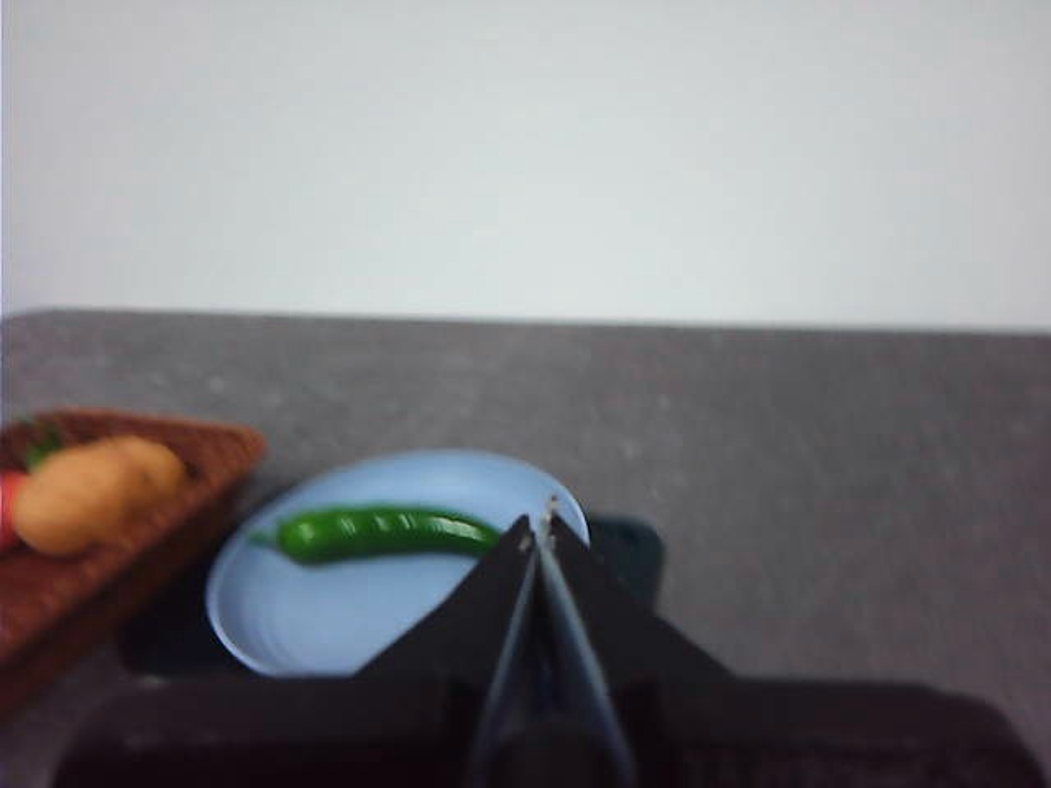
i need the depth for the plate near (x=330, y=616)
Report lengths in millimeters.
approximately 391 millimeters
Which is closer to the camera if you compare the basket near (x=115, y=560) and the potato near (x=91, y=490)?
the basket
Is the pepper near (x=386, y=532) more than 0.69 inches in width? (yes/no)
yes
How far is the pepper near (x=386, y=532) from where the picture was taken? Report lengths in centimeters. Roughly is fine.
approximately 42 centimeters
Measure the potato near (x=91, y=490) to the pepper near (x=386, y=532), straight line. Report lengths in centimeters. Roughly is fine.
approximately 17 centimeters
